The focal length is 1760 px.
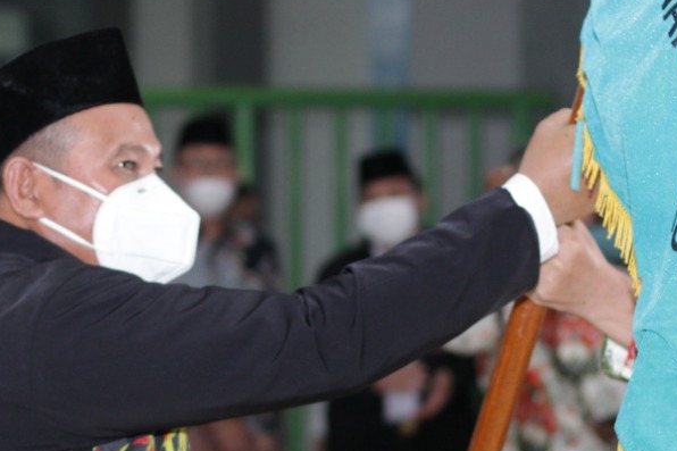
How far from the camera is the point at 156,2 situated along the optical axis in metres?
13.6

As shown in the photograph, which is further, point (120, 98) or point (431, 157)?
point (431, 157)

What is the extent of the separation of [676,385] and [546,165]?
350 mm

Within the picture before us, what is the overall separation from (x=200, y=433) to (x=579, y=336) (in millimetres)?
2218

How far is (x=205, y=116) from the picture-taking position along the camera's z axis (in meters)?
6.66

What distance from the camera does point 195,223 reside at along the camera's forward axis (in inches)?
83.6

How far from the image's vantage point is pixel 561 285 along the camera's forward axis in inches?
81.7

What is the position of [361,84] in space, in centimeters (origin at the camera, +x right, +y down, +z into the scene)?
(13, -78, 986)

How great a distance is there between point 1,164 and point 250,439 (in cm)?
404

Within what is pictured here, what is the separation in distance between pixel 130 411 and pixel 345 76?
27.5 ft

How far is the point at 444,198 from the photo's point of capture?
8585 millimetres

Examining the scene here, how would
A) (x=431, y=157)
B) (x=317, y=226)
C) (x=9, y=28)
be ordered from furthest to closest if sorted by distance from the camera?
1. (x=9, y=28)
2. (x=317, y=226)
3. (x=431, y=157)

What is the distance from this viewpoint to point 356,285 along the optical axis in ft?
6.22

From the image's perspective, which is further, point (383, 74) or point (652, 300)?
point (383, 74)

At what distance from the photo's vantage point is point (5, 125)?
2100 mm

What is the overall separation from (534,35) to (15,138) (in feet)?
22.1

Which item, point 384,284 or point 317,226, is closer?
point 384,284

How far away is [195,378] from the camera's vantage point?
1.82 m

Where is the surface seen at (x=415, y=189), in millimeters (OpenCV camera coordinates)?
(262, -124, 6041)

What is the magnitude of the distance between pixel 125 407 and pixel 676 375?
0.57m

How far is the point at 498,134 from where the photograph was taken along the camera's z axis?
28.1ft

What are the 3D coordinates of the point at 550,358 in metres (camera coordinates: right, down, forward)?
(0.50, 0.31, 4.13)

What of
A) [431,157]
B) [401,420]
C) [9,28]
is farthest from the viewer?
[9,28]
